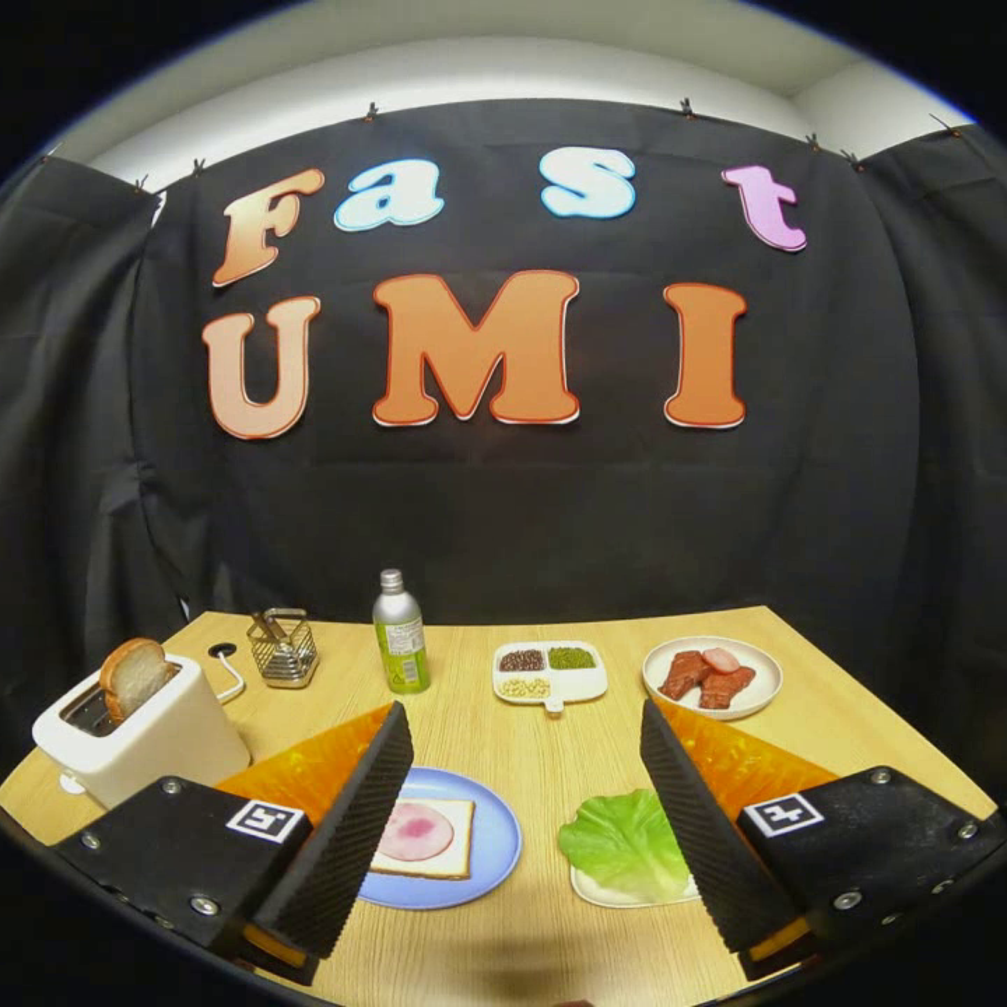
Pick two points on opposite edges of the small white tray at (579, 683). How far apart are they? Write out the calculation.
Physical span ≈ 16.1 cm
Edges: (491, 678), (606, 678)
Span in the image = 606 - 491 = 115 px
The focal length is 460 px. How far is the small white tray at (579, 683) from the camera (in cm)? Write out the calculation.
Distance from the camera = focal length × physical span / span in the image = 460 × 16.1 / 115 = 64.4 cm
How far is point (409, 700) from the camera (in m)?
0.56
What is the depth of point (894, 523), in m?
0.78
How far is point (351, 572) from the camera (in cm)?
87.0
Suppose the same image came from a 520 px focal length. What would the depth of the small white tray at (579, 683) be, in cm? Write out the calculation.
Distance from the camera = focal length × physical span / span in the image = 520 × 16.1 / 115 = 72.8 cm
